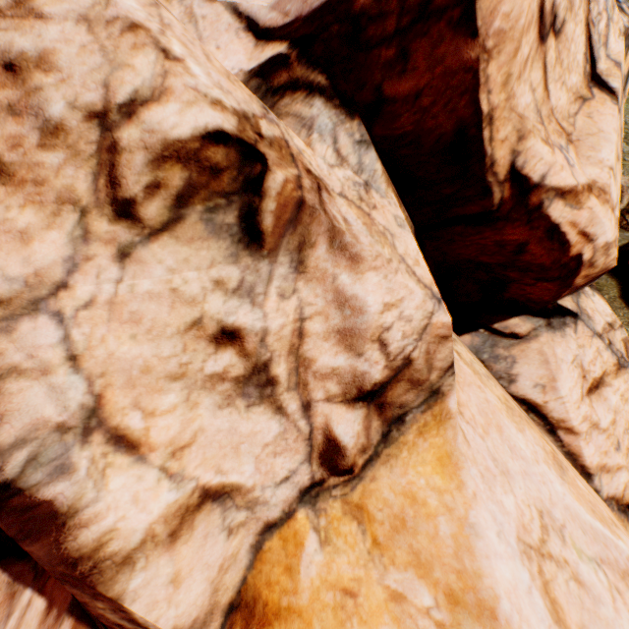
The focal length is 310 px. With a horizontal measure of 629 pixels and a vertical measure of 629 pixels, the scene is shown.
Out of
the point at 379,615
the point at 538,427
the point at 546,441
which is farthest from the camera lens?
the point at 538,427

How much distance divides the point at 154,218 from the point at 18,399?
2.56 m

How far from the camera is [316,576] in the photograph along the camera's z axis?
14.9 feet

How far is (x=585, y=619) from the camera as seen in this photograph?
419 centimetres

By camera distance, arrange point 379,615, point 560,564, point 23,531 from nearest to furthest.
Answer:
point 23,531 → point 379,615 → point 560,564

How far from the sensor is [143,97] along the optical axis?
11.5 ft

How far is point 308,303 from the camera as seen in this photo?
15.3 ft

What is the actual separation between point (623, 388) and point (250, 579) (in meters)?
10.9

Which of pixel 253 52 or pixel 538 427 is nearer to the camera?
pixel 253 52

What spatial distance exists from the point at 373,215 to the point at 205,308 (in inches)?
123

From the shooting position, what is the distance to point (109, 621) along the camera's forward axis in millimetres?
4180

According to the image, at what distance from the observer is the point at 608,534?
544 cm

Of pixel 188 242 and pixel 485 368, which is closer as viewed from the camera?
pixel 188 242

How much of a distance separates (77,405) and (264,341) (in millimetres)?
2346

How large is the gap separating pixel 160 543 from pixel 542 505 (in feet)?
19.2

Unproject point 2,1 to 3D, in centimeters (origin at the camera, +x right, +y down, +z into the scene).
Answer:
(-339, -340, 342)

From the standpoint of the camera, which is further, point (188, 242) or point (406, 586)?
point (406, 586)

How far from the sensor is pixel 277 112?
5.51 meters

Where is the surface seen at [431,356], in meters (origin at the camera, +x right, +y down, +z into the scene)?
(2.01, 0.71, 5.38)

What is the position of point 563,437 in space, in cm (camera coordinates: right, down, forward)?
(670, 332, 845)

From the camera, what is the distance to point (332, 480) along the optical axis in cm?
509

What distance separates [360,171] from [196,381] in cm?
447

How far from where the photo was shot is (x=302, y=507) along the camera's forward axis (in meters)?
5.02
